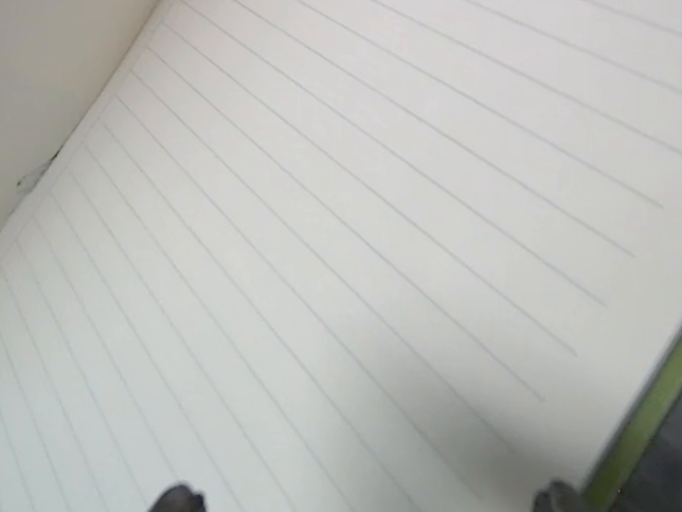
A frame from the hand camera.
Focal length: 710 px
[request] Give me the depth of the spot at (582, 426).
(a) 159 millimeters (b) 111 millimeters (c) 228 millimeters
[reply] (b)
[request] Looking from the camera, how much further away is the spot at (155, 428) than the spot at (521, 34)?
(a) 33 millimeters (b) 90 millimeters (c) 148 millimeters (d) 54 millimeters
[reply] (a)
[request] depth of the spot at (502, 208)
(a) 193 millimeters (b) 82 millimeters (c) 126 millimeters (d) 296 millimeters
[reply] (c)
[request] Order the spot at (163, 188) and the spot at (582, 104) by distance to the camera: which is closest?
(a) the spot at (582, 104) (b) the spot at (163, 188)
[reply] (a)
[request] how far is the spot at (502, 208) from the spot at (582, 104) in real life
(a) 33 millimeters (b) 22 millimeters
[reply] (b)
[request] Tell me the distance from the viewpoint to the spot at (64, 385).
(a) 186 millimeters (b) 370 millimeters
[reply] (a)
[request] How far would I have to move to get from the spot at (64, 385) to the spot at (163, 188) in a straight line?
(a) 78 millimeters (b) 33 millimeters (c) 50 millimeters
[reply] (c)
